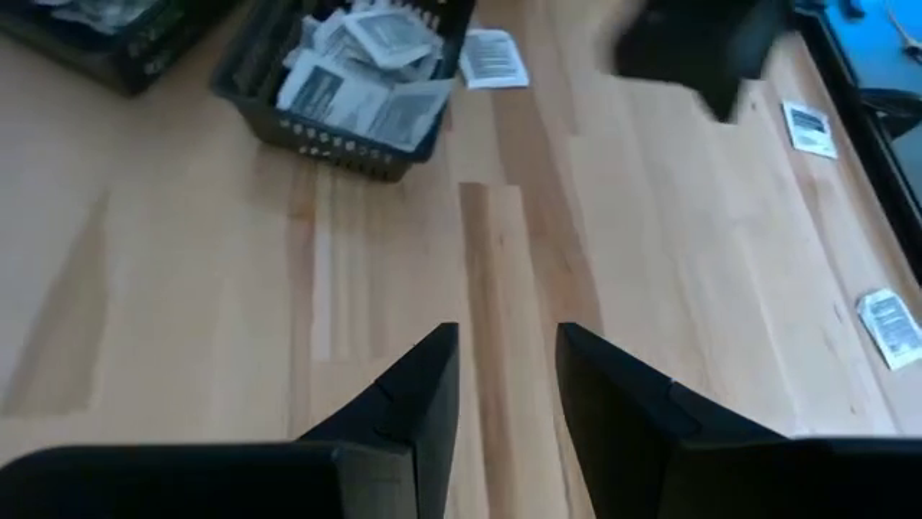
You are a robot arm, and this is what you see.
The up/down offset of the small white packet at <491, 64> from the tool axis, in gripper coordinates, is 7.0 centimetres up.
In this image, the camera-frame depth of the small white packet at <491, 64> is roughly 35.3 centimetres.
